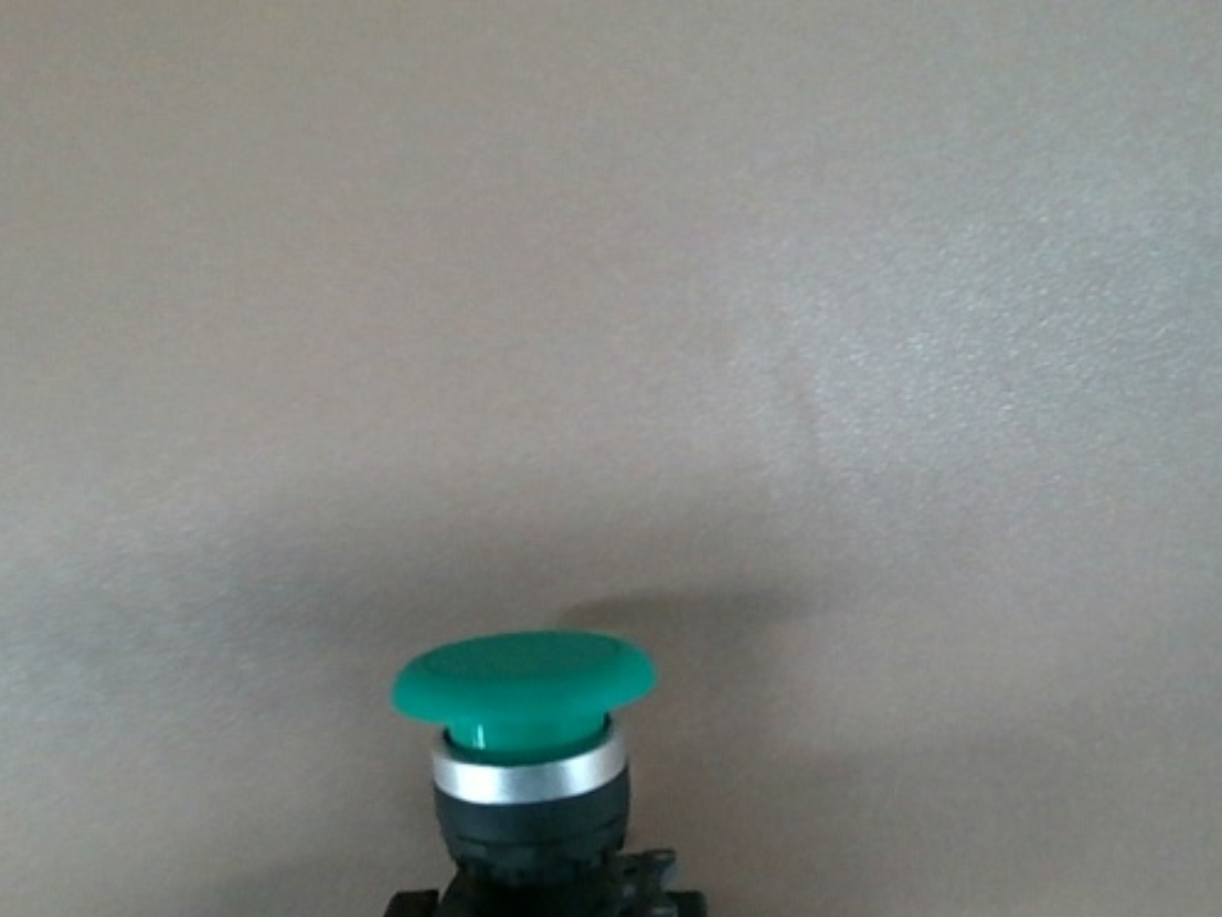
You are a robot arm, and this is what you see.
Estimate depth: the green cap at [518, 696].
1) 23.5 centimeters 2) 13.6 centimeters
2) 13.6 centimeters
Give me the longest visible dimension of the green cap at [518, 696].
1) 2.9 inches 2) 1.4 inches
2) 1.4 inches
